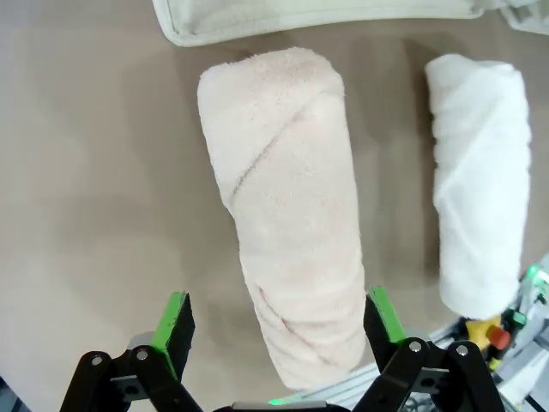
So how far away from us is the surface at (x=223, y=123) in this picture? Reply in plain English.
The distance between the lens and the surface at (x=223, y=123) is 14.4 cm.
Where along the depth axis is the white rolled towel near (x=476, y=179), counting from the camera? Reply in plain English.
The distance from the camera to the white rolled towel near (x=476, y=179) is 18.4 cm.
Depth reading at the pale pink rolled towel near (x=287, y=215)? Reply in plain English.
The pale pink rolled towel near (x=287, y=215) sits 14.9 cm from the camera.
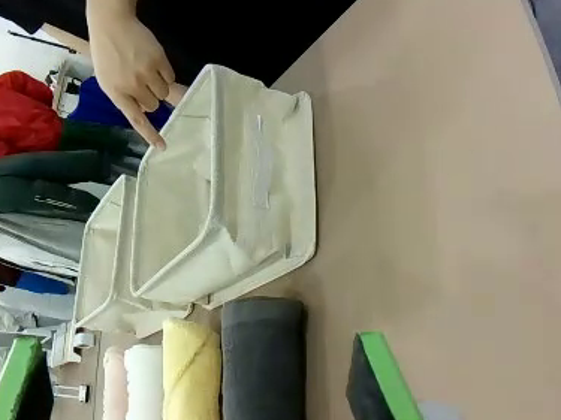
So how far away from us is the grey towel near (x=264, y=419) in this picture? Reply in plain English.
The distance between the lens and the grey towel near (x=264, y=419) is 48.2 cm.
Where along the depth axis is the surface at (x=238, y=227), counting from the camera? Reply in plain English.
The distance from the camera to the surface at (x=238, y=227) is 53.3 cm.
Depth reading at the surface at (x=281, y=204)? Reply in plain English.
The surface at (x=281, y=204) sits 58.2 cm from the camera.
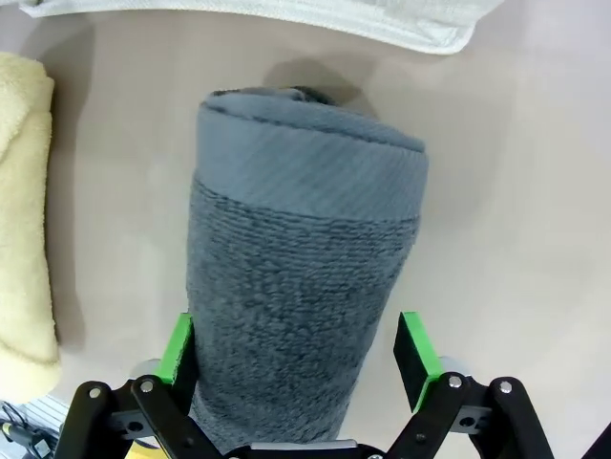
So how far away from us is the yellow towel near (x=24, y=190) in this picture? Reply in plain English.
The distance between the lens and the yellow towel near (x=24, y=190) is 14.0 cm.
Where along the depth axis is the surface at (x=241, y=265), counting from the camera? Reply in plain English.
The distance from the camera to the surface at (x=241, y=265) is 9.4 cm.
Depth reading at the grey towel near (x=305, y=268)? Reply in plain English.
The grey towel near (x=305, y=268) sits 9.3 cm from the camera.
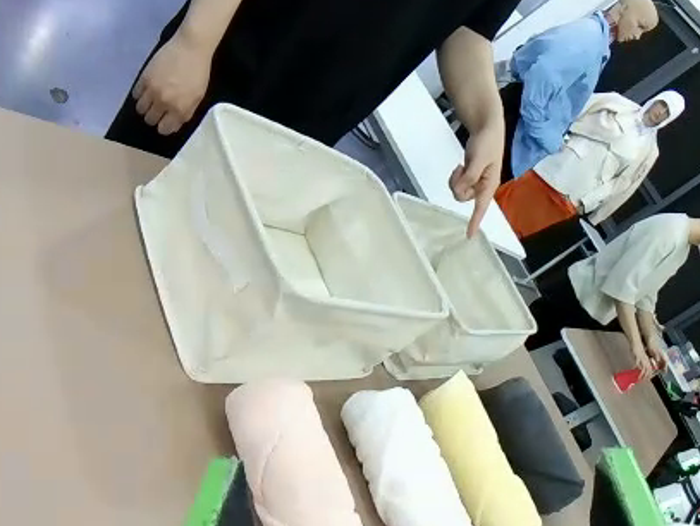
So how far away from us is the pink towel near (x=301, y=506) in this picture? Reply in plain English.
The distance between the lens and the pink towel near (x=301, y=506) is 44.8 cm.
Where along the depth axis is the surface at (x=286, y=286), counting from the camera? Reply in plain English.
The distance from the camera to the surface at (x=286, y=286) is 46.7 cm.
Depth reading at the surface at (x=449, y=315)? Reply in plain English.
The surface at (x=449, y=315) sits 66.9 cm from the camera.
